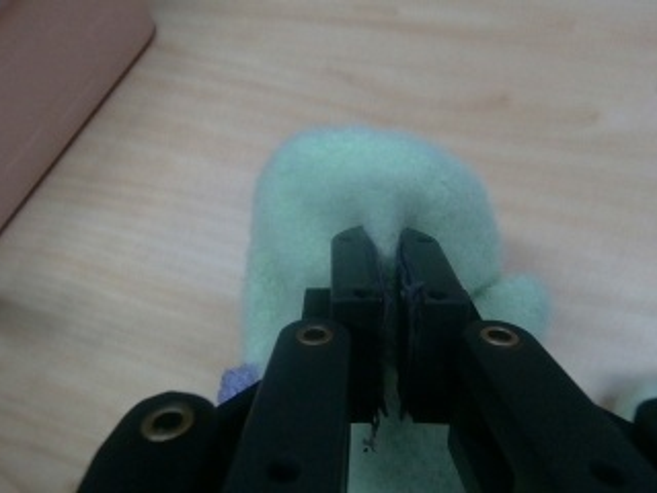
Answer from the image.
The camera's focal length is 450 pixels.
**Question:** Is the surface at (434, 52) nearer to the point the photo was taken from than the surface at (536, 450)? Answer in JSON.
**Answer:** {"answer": false}

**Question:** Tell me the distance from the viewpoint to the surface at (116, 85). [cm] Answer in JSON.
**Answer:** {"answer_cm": 26.7}

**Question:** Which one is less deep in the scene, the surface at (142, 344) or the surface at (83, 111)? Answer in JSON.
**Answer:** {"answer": "surface at (142, 344)"}

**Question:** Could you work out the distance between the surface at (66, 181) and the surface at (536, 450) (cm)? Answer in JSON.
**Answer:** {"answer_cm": 25.3}

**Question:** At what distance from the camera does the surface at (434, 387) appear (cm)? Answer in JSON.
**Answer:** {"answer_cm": 7.0}

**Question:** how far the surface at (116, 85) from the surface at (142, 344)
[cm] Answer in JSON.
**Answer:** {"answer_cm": 16.7}

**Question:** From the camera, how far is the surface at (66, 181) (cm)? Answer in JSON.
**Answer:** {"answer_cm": 23.5}

